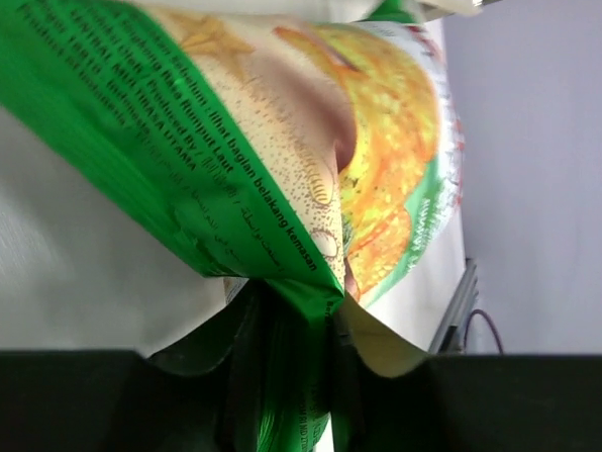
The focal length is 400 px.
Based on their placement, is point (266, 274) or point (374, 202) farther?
point (374, 202)

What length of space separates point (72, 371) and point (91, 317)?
0.138m

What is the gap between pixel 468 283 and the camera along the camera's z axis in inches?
27.69

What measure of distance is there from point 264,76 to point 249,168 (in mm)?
28

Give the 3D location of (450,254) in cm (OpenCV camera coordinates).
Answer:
(23.9, 4.5, 62.4)

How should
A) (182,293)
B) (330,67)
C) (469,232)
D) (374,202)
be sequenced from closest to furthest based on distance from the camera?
1. (330,67)
2. (374,202)
3. (182,293)
4. (469,232)

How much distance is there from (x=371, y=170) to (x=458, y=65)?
0.629 m

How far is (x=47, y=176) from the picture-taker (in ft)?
0.468

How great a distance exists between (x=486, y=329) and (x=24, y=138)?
856 mm

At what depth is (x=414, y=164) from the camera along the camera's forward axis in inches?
6.44

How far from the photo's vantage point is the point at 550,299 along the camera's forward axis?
719 millimetres

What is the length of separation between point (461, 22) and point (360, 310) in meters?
0.683

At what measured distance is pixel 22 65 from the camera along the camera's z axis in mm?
90

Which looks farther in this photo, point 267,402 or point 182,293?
point 182,293

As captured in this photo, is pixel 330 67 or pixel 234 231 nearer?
pixel 234 231

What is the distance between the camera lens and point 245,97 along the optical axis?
0.101 meters

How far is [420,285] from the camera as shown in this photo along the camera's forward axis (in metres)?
0.492

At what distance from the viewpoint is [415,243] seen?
0.184 meters

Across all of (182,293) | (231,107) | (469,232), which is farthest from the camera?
(469,232)

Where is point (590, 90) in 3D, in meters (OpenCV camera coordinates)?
(0.434, -0.203, 0.587)

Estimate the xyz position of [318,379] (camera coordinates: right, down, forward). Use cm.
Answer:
(0.5, 4.5, 11.3)

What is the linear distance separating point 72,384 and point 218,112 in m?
0.072

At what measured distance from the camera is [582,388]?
3.2 cm
